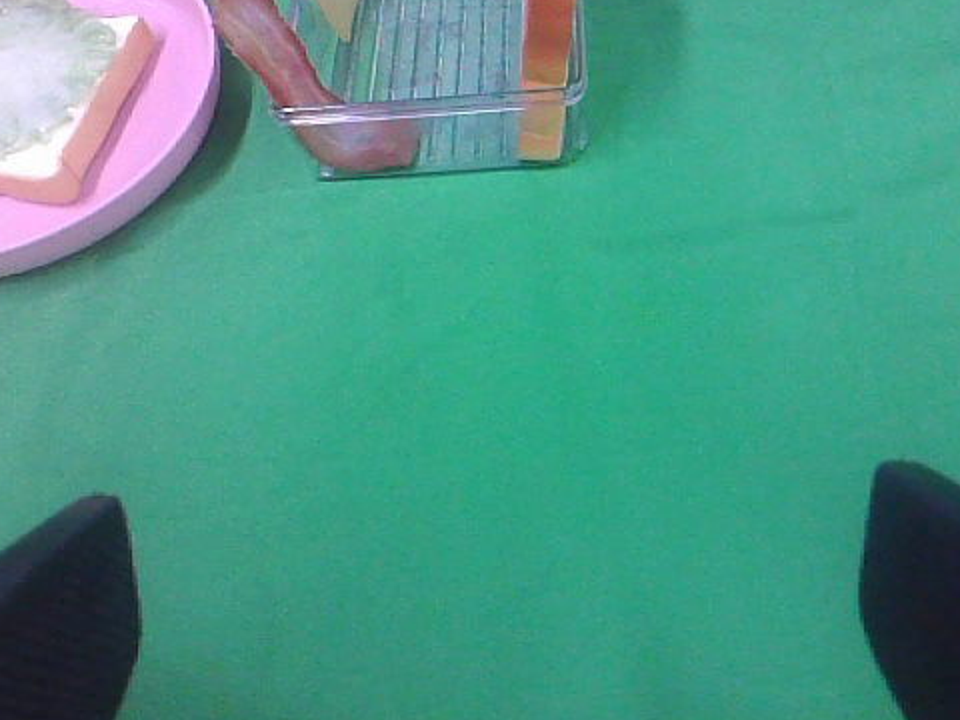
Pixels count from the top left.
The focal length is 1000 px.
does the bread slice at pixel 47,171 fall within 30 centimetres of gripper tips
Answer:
no
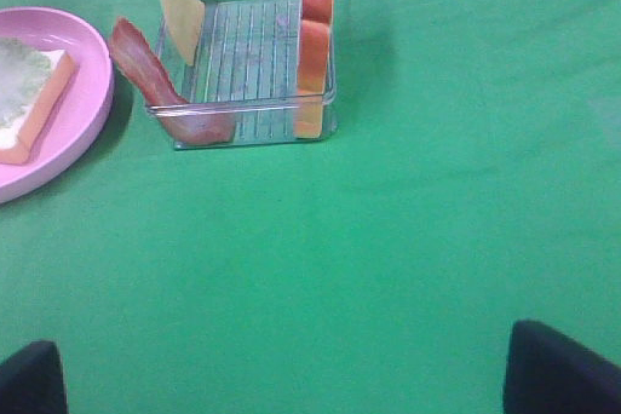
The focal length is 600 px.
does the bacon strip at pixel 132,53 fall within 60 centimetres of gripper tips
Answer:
yes
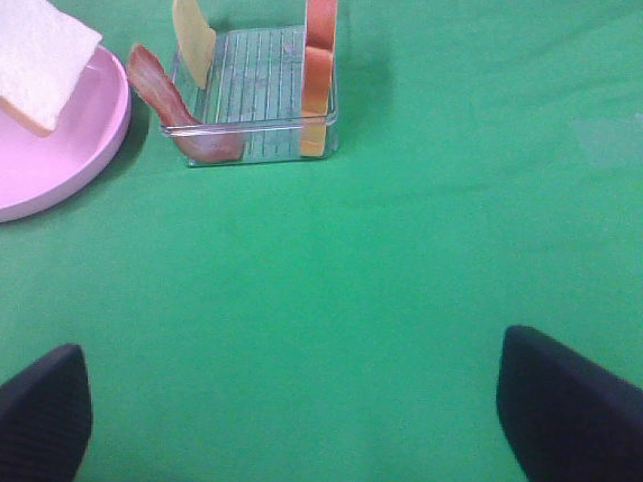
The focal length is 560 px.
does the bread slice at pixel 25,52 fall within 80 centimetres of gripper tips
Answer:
yes
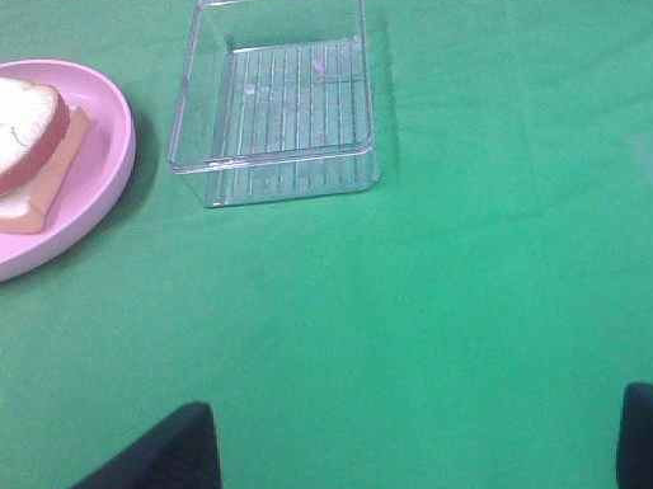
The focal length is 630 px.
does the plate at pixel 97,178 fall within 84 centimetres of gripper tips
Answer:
yes
